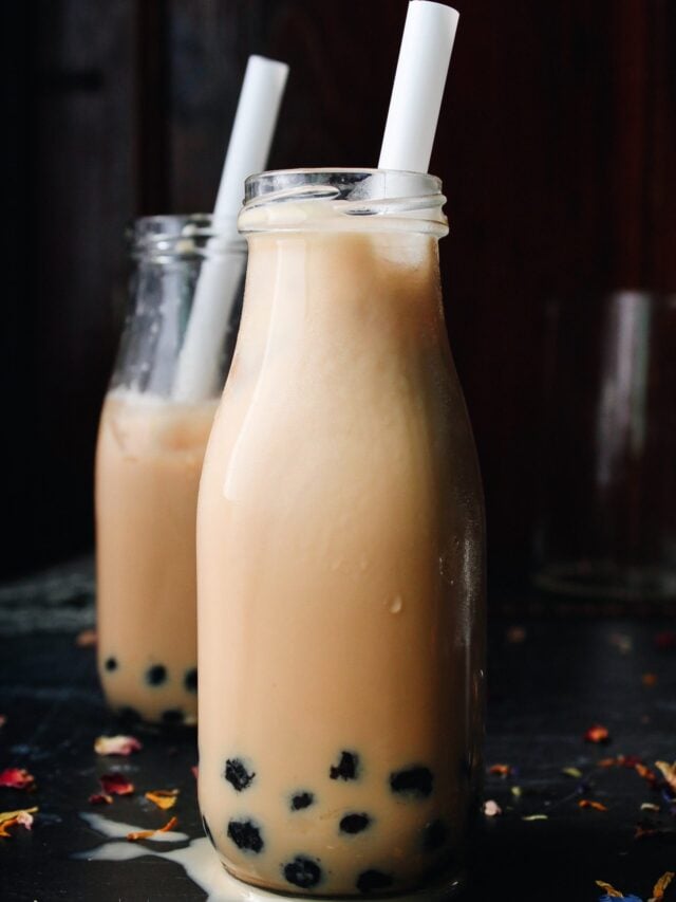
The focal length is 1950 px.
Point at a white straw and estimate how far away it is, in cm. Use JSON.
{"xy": [226, 212], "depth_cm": 58.7}
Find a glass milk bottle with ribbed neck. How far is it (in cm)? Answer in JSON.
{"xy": [340, 551], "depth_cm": 44.9}
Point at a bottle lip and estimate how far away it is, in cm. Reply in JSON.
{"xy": [343, 201], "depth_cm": 45.3}
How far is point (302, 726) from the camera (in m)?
0.453
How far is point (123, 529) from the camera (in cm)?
60.1
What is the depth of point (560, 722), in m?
0.627
